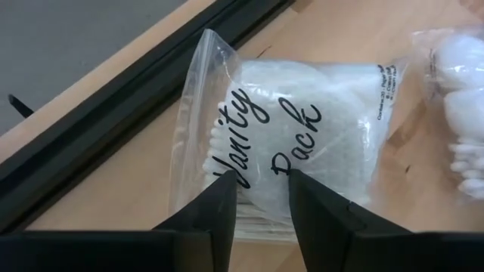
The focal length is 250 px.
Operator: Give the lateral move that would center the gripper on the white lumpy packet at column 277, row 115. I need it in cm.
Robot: Right 0.4 cm
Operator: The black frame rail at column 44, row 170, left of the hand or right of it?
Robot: Left
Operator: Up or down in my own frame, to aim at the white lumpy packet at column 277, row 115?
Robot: Up
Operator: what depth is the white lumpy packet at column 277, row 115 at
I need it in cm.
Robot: 9.9 cm
